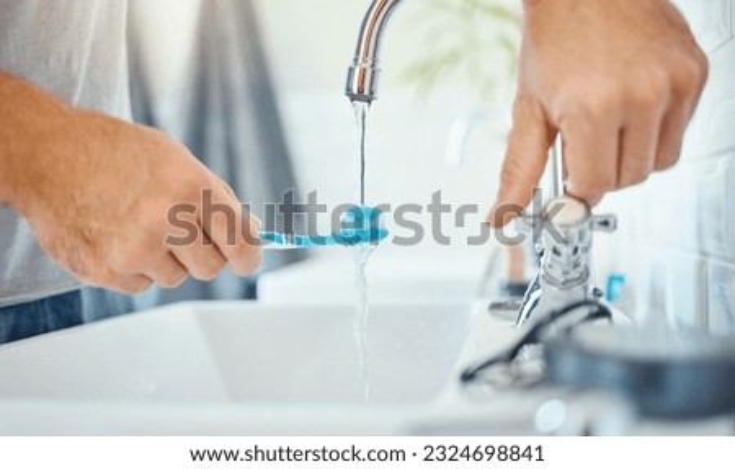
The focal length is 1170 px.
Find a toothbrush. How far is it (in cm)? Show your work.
Pixel: (347, 234)
Opposite edges: (262, 245), (383, 223)
Size in pixels = √((383 - 262)² + (245 - 223)²) = 123 px
Actual size ≈ 8.0 cm
Distance from the camera = focal length · actual size / size in pixels = 1170 · 8.0 / 123 = 76.1 cm
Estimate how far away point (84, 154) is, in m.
0.750
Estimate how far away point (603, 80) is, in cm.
65.0
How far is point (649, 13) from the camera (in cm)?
67.0
